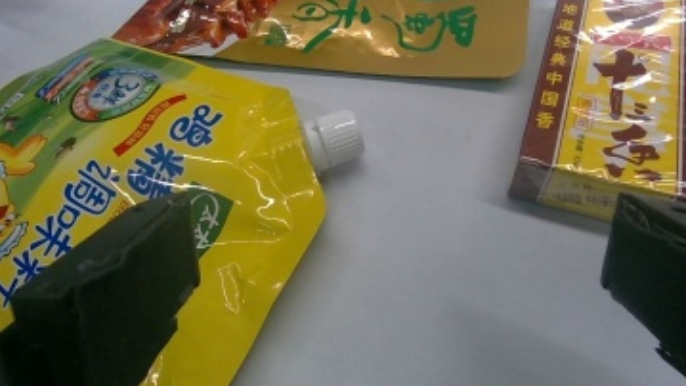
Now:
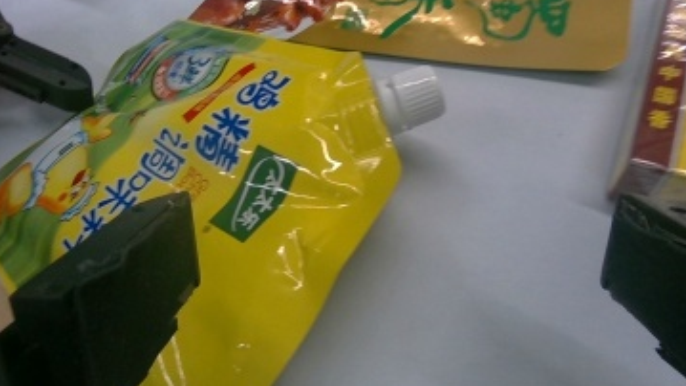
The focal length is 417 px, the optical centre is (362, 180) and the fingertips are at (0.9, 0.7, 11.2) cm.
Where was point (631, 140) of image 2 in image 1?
[521, 140]
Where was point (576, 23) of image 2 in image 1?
[481, 35]
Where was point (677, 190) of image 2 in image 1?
[561, 184]
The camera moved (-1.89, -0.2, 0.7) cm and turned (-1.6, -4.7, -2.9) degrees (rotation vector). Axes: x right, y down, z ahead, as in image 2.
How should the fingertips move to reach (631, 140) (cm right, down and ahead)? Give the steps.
In image 1: (521, 140)
Lens distortion: small
Without the rotation = (521, 140) rotated by (1.6, 4.7, 2.9) degrees = (564, 136)
Parallax in x = 564 - 631 = -67 px
Pixels from centre = 564 - 362 = 202 px
Depth = (focal length * move right - pixels from centre * move ahead) / parallax = (417 * (-1.89) - 202 * 0.7) / (-67) = (-788.13 - 141.4) / (-67) = -929.53 / (-67) = 13.9 cm
Right of the camera = (x - centre x) * depth / focal length = (631 - 362) * 13.9 / 417 = 9.0 cm
Down from the camera = (y - centre y) * depth / focal length = (140 - 180) * 13.9 / 417 = -1.3 cm
Offset = (right, down, depth) - fingertips = (9.0, -1.3, 13.9) - (0.9, 0.7, 11.2) = (8.1, -2.0, 2.7) cm
Between the fingers? no
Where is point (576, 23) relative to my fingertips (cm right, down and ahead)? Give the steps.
In image 1: (481, 35)
Lens distortion: small
Without the rotation = (481, 35) rotated by (1.6, 4.7, 2.9) degrees = (528, 25)
Parallax in x = 528 - 576 = -48 px
Pixels from centre = 528 - 362 = 166 px
Depth = (focal length * move right - pixels from centre * move ahead) / parallax = (417 * (-1.89) - 166 * 0.7) / (-48) = (-788.13 - 116.2) / (-48) = -904.33 / (-48) = 18.8 cm
Right of the camera = (x - centre x) * depth / focal length = (576 - 362) * 18.8 / 417 = 9.6 cm
Down from the camera = (y - centre y) * depth / focal length = (23 - 180) * 18.8 / 417 = -7.1 cm
Offset = (right, down, depth) - fingertips = (9.6, -7.1, 18.8) - (0.9, 0.7, 11.2) = (8.7, -7.8, 7.6) cm
Between the fingers? no
